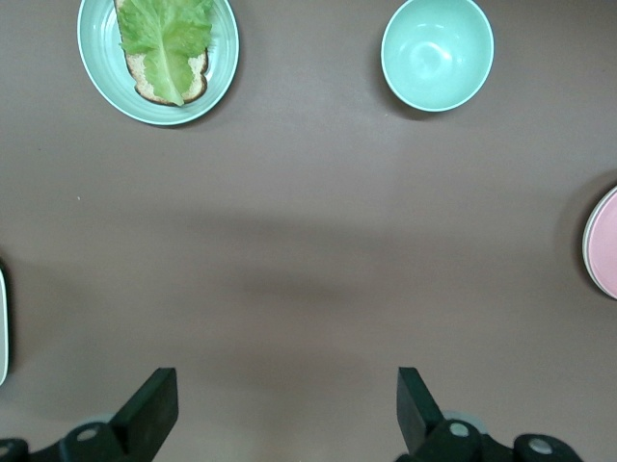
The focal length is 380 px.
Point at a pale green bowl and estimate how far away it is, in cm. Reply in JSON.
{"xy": [438, 45], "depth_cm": 47.1}
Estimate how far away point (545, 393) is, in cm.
59.2
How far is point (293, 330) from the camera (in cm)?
56.7
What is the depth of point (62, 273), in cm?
54.6
